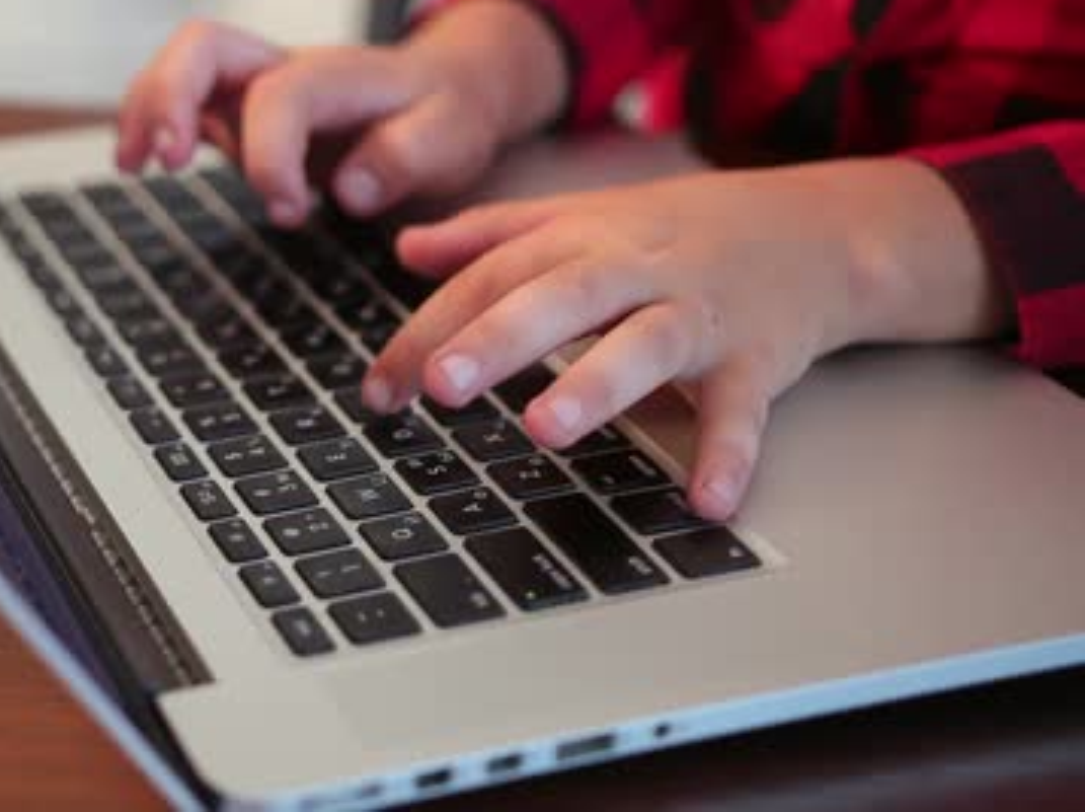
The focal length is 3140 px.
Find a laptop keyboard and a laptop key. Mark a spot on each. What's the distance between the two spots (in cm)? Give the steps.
Laptop keyboard: pixel (305, 430), depth: about 81.8 cm
Laptop key: pixel (594, 542), depth: about 76.0 cm
Offset across the image: about 7.2 cm
Depth offset = 81.8 - 76.0 = 5.8 cm
Straight-line distance = sqrt(offset across the image^2 + depth offset^2) = sqrt(7.2^2 + 5.8^2) = 9.2 cm
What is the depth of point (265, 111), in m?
0.953
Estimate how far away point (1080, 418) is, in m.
0.827
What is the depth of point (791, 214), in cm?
86.0
